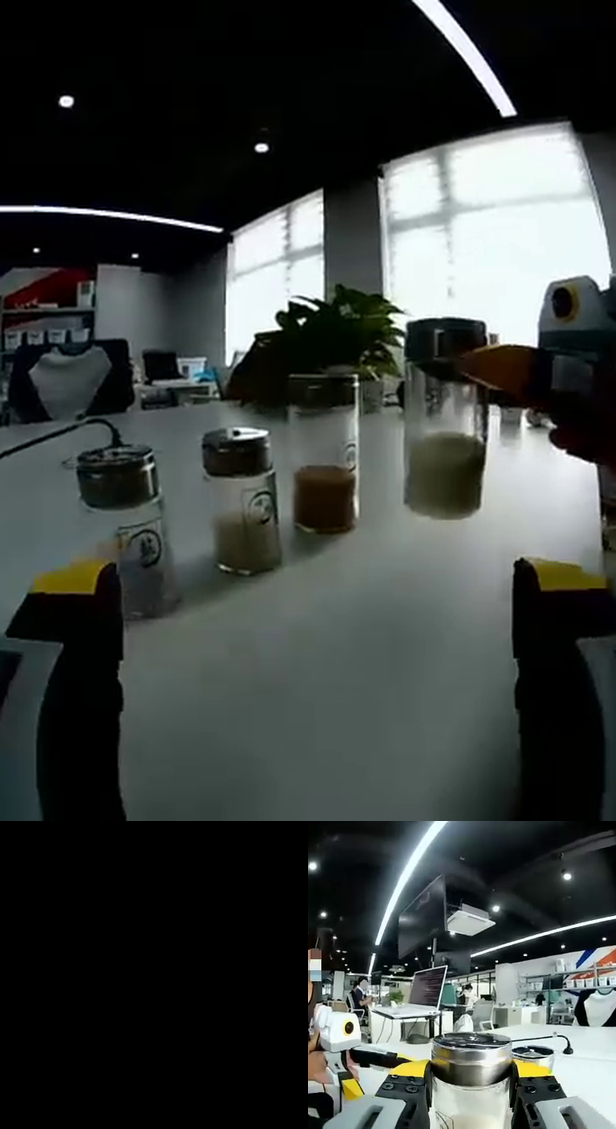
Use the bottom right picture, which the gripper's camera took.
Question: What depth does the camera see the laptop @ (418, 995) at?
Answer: 0.969 metres

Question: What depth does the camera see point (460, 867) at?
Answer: 2.261 metres

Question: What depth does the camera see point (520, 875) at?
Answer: 2.306 metres

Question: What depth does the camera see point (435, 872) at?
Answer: 2.393 metres

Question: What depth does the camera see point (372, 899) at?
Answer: 2.907 metres

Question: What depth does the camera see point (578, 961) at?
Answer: 4.330 metres

